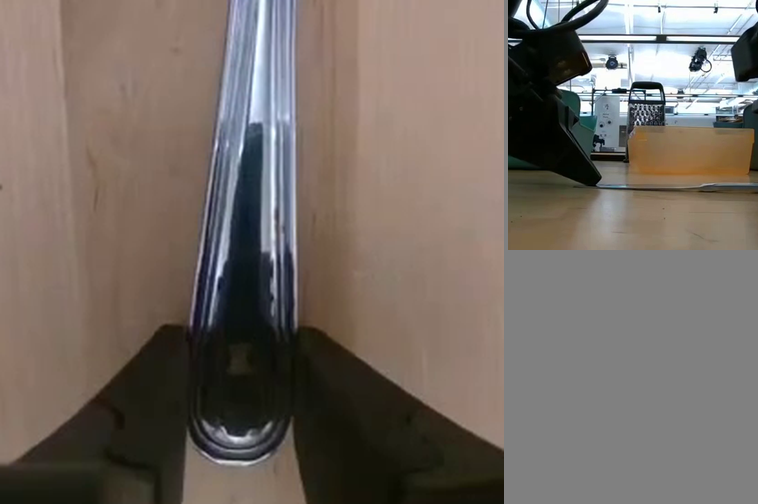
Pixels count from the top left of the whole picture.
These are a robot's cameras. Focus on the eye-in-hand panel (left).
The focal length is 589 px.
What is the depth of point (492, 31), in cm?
8.7
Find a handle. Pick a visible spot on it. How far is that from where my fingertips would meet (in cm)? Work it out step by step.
Where the fingertips would meet: at (250, 352), depth: about 10.9 cm
Handle: at (244, 401), depth: about 9.5 cm
Ahead = object depth - fingertip depth = 9.5 - 10.9 = -1.4 cm
Right of the fingertips: about -0.2 cm
Down from the fingertips: about 0.6 cm
Distance = sqrt(ahead^2 + right^2 + down^2) = sqrt((-1.4)^2 + (-0.2)^2 + 0.6^2) = 1.5 cm
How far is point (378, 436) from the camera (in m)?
0.067
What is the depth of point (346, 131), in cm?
8.9
